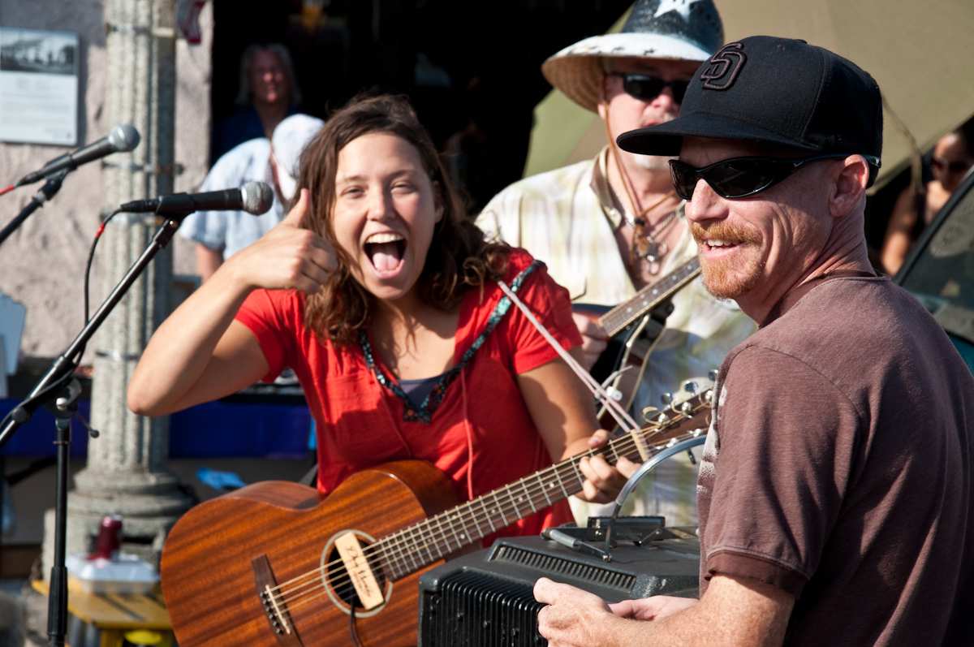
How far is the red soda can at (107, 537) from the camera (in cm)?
457.8
